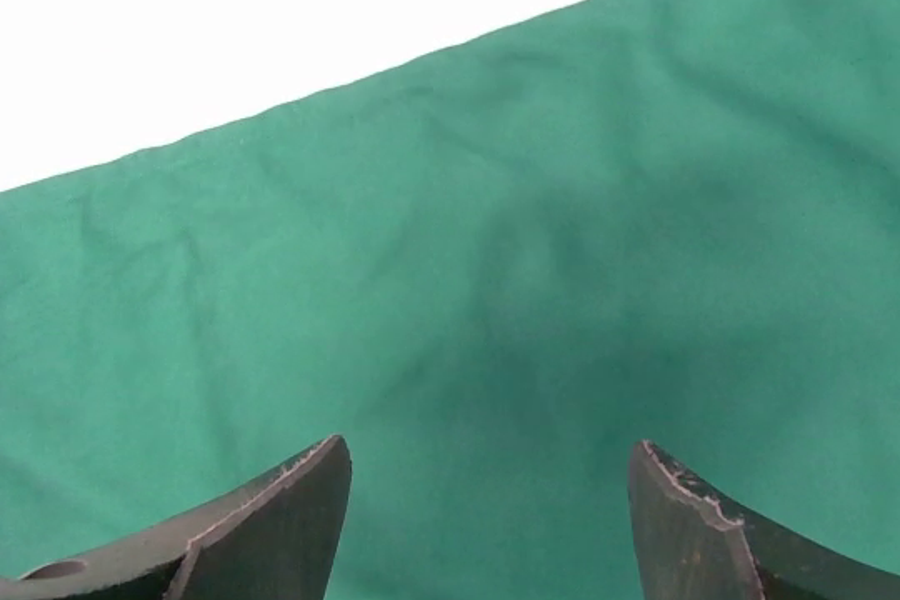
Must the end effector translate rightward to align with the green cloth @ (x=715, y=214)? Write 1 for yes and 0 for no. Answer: 1
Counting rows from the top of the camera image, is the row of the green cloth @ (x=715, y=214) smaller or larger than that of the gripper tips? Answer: smaller
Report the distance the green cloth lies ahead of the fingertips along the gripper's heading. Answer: 2.8 in
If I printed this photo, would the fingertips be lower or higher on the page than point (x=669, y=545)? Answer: higher
